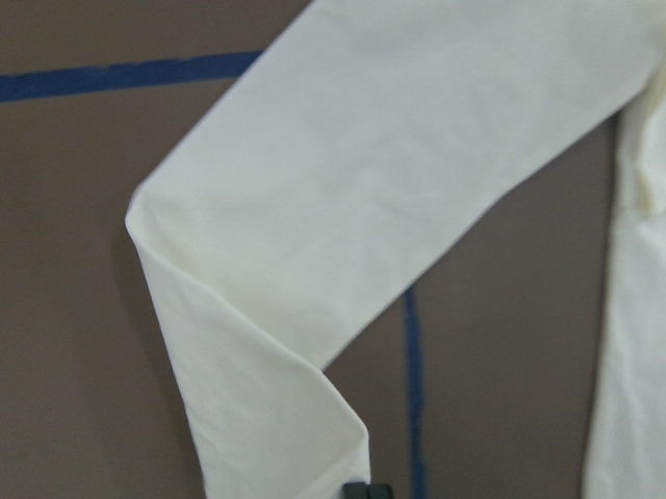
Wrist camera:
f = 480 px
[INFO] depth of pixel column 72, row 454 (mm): 225
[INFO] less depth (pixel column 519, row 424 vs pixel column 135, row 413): pixel column 135, row 413
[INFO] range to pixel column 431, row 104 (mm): 235
